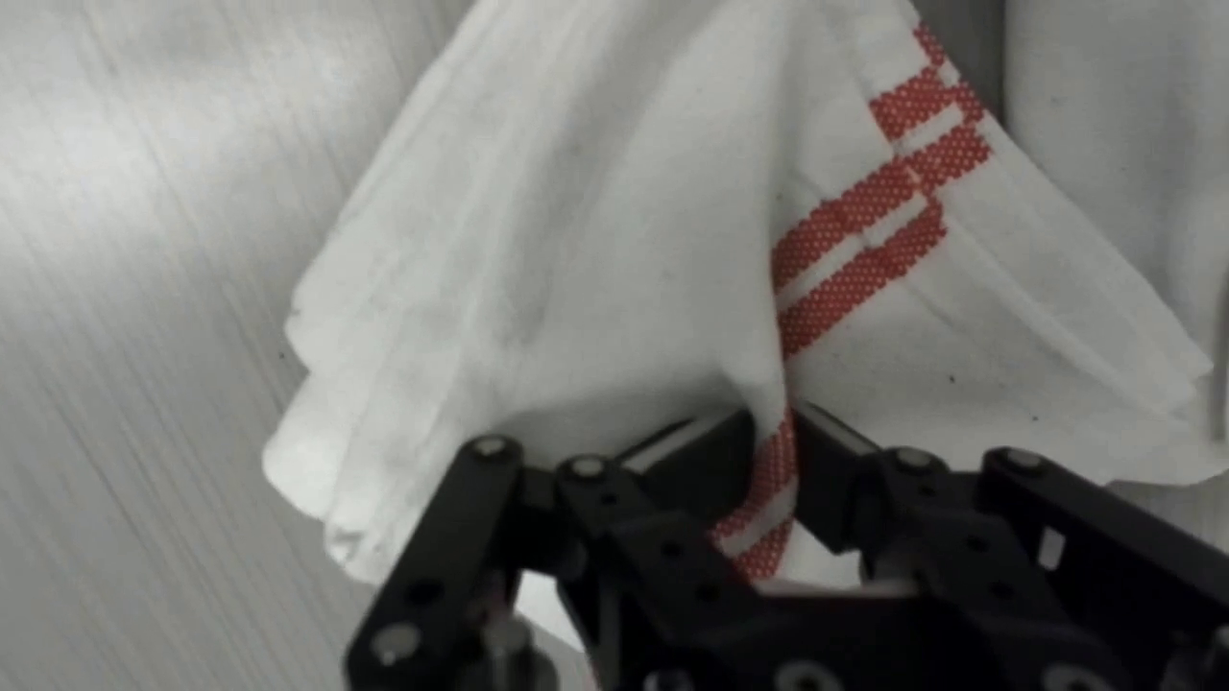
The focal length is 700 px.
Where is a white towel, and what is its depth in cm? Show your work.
Pixel: (702, 207)
Endpoints: (297, 290), (1150, 288)
Apparent span = √((1150 - 297)² + (290 - 288)²) = 853 px
Real span ≈ 18.7 cm
Distance from the camera = focal length × real span / apparent span = 700 × 18.7 / 853 = 15.3 cm
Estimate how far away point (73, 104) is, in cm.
14.0
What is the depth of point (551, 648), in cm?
8.6
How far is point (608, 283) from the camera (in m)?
0.155
